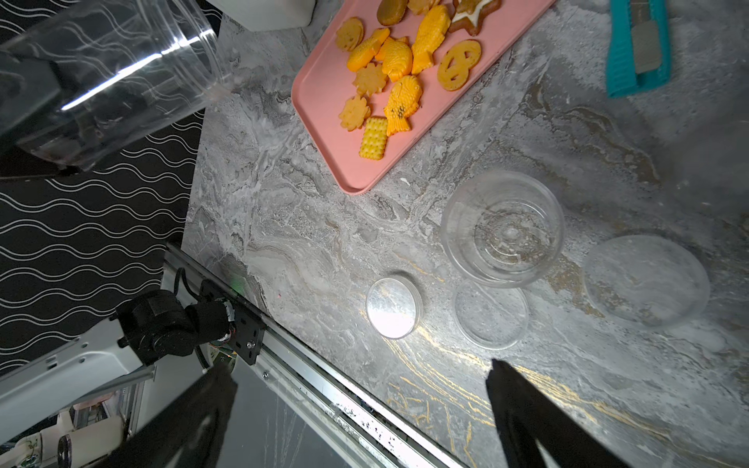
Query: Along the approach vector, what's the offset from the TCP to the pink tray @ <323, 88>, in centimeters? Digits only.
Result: 36.5
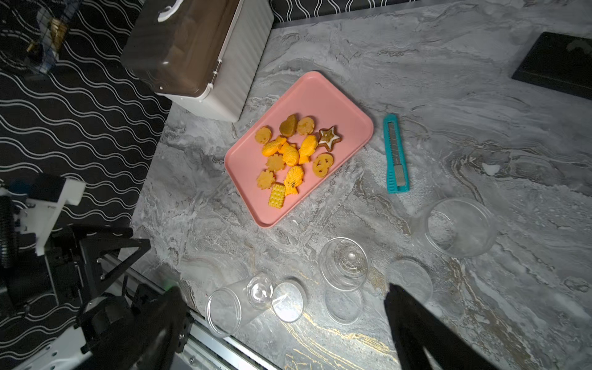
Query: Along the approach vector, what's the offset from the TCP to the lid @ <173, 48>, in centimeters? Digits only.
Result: 36.3
